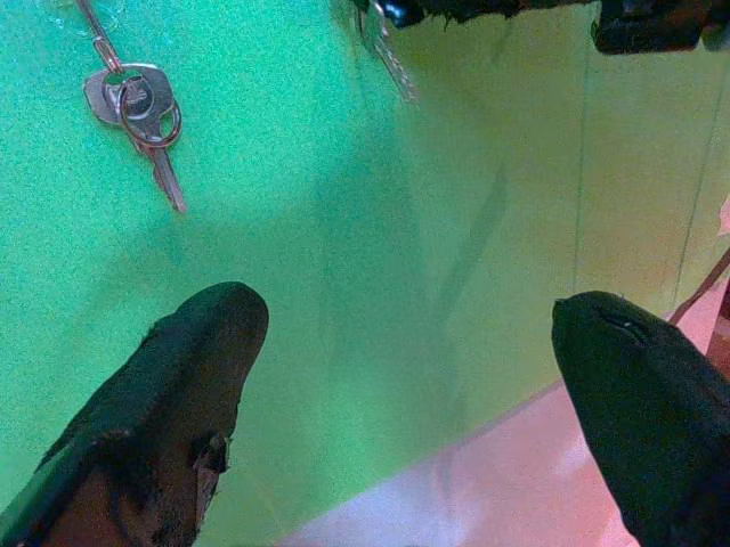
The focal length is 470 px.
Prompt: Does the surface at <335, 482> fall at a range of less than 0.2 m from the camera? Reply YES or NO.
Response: NO

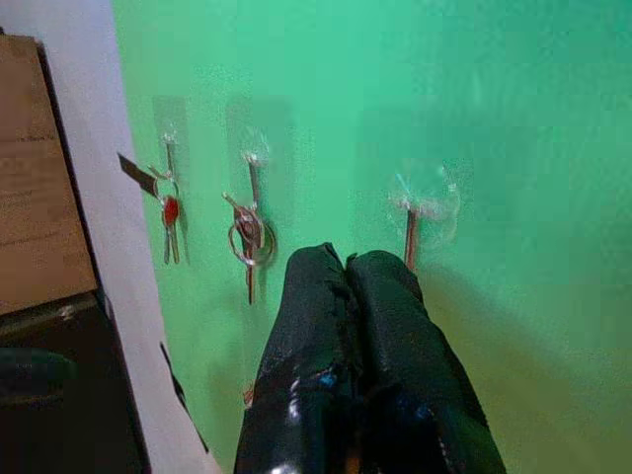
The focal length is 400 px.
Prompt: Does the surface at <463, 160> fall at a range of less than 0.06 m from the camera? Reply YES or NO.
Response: NO

